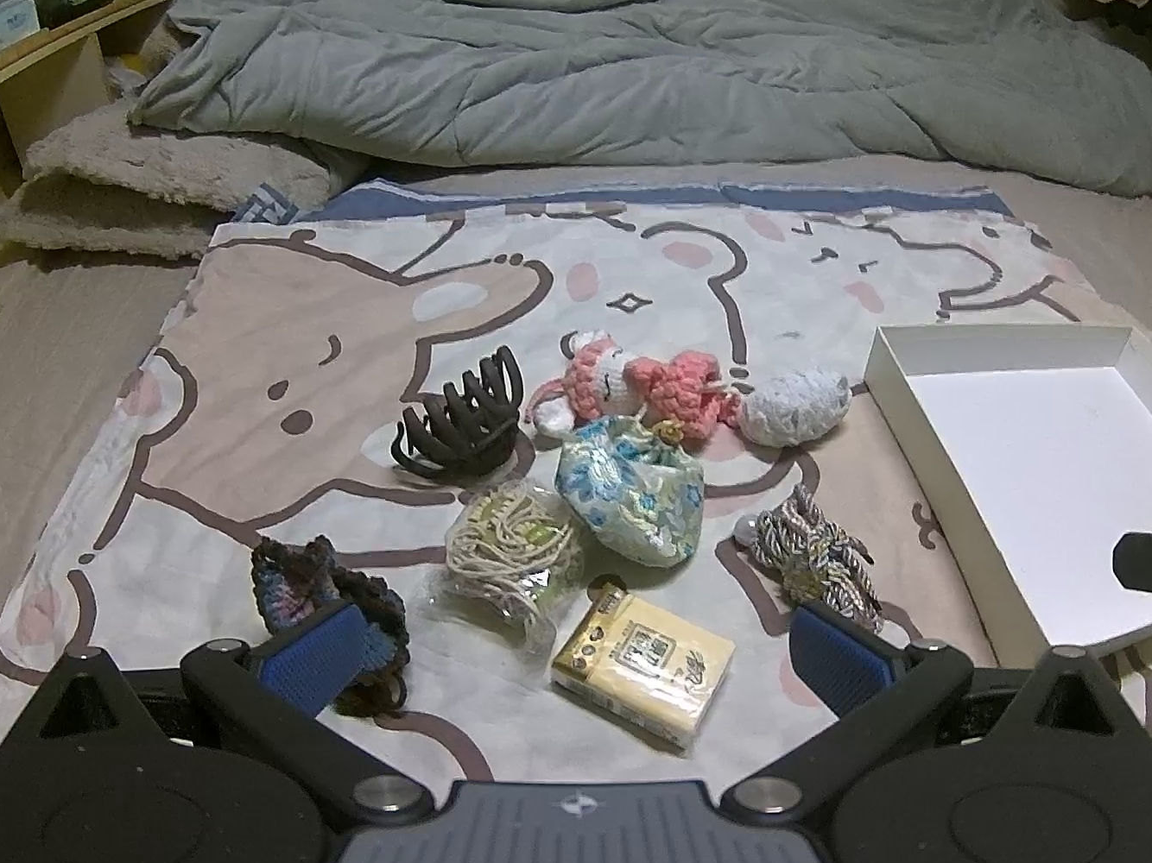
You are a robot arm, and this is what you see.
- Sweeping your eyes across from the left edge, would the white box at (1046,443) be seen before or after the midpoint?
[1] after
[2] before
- 1
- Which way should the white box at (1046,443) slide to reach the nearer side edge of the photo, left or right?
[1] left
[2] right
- 2
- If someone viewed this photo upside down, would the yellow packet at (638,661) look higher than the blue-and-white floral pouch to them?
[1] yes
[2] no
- 1
